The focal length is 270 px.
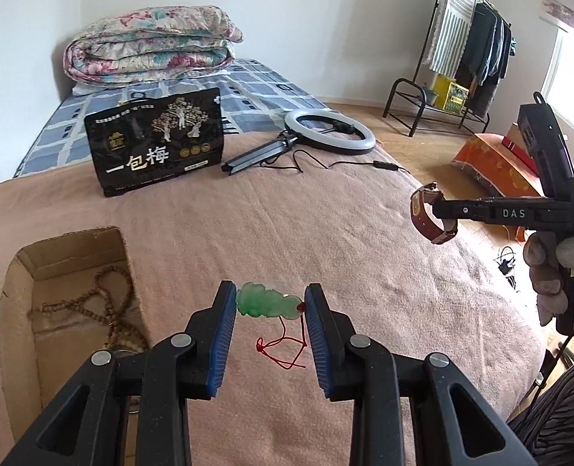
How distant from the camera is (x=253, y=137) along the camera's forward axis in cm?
58.8

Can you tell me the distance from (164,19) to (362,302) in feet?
3.597

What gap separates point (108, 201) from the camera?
0.377 meters

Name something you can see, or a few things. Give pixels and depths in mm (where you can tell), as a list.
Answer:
- green pendant (265, 304): 114 mm
- open cardboard box (24, 278)

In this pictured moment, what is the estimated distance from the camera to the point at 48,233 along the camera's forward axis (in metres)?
0.300

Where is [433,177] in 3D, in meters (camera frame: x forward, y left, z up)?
(1.381, -0.861, 0.315)

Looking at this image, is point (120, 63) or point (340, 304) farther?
point (120, 63)

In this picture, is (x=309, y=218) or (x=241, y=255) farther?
(x=309, y=218)

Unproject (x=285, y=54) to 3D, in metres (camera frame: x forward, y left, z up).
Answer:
(1.479, -0.012, 1.164)

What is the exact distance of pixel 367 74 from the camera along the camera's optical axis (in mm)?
1838

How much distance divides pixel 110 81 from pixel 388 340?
3.839 ft

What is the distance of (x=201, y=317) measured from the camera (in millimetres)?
94

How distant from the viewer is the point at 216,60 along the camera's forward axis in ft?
3.056

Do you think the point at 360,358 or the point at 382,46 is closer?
the point at 360,358

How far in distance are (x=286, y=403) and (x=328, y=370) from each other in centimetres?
21.2

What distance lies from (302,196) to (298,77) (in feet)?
5.077

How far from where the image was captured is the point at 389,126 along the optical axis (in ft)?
5.929

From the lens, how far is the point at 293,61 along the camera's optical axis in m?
1.542
